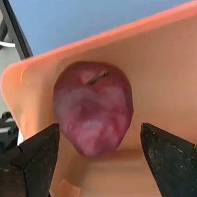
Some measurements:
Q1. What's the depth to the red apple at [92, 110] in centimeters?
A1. ~13.7 cm.

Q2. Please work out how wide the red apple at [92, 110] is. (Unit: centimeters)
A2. ~6.5 cm.

